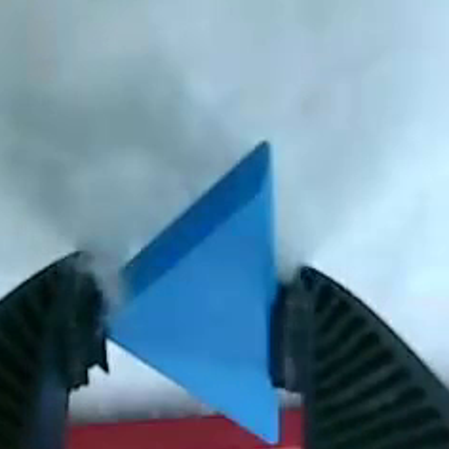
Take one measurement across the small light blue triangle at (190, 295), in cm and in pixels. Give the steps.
Actual span ≈ 2.5 cm
Opposite edges: (106, 297), (278, 293)
Span in pixels = √((278 - 106)² + (297 - 293)²) = 172 px
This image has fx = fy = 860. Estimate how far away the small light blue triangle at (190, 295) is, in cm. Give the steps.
Distance from the camera = focal length · actual span / span in pixels = 860 · 2.5 / 172 = 12.5 cm
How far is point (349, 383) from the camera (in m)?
0.100
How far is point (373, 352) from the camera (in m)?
0.105
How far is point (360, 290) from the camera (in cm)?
13.3
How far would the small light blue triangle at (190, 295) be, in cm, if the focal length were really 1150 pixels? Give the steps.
Distance from the camera = focal length · actual span / span in pixels = 1150 · 2.5 / 172 = 16.7 cm
